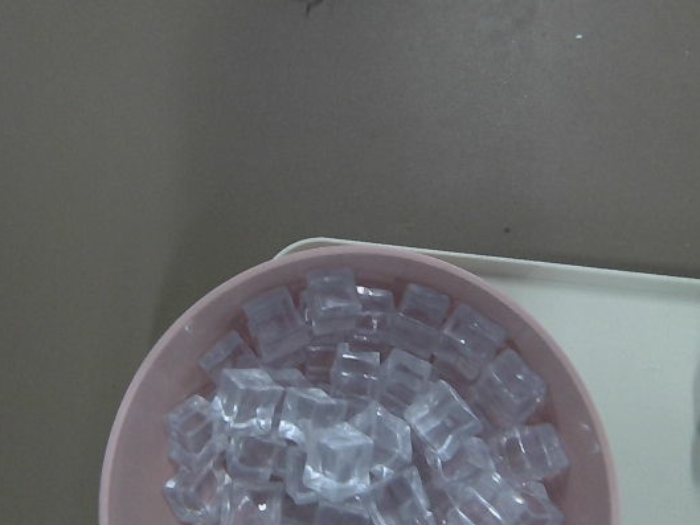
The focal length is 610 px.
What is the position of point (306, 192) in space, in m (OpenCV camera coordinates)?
(-0.025, -0.041, 0.354)

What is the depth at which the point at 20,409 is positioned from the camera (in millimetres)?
346

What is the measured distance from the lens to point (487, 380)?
267 mm

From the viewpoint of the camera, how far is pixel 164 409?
0.27 meters

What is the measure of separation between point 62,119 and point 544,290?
0.30 metres

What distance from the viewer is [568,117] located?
352 mm

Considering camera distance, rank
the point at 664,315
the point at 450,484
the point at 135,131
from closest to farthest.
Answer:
1. the point at 450,484
2. the point at 664,315
3. the point at 135,131

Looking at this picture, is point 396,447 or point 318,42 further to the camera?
point 318,42

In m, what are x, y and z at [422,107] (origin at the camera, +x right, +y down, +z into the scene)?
(0.042, -0.090, 0.357)

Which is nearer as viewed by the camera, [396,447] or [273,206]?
[396,447]

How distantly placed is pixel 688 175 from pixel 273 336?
25.0 centimetres

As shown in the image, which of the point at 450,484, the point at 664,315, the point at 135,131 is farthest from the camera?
the point at 135,131

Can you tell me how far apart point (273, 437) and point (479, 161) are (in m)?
0.19

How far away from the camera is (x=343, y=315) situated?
0.27 metres

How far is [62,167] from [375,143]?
185mm

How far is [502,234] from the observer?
0.34m

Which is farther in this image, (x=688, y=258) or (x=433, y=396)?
(x=688, y=258)

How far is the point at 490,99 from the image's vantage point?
0.36 m

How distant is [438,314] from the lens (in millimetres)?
270

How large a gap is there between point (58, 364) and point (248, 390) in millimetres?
142

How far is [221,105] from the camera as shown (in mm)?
364

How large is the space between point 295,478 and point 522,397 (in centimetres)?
10.5

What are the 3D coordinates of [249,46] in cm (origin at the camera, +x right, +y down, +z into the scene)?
(-6.0, -12.9, 36.8)
